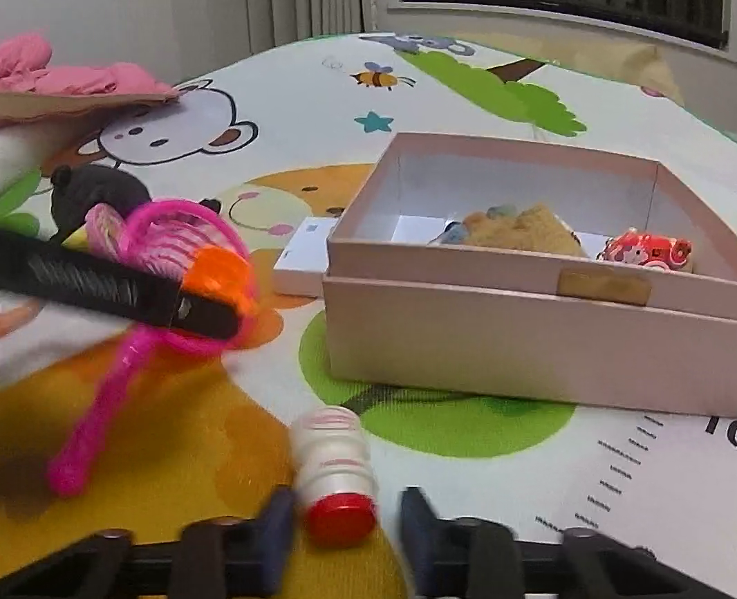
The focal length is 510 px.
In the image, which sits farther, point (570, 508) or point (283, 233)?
point (283, 233)

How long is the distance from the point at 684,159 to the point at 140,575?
689mm

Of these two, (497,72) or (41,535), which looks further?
(497,72)

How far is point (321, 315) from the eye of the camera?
271 millimetres

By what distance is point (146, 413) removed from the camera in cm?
20.1

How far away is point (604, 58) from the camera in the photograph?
79.4cm

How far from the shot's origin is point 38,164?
495 mm

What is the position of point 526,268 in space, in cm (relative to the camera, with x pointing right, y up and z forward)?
(5.8, 1.3, 18.4)

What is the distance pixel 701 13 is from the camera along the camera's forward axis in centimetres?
158.0

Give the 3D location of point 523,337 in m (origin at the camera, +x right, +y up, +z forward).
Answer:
(0.061, -0.014, 0.196)

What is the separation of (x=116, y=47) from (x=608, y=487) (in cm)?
149.3

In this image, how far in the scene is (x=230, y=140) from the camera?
21.02 inches

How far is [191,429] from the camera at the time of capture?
194 mm

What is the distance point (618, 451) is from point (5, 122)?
0.653 meters

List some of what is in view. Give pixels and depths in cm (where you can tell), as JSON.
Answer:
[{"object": "orange ball", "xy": [220, 274]}, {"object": "pink cardboard box", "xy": [545, 331], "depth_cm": 19.3}, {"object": "red cap", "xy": [341, 520], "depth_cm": 13.1}]

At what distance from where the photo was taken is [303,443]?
0.148m

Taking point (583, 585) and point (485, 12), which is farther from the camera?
point (485, 12)

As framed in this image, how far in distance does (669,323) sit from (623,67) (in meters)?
0.810
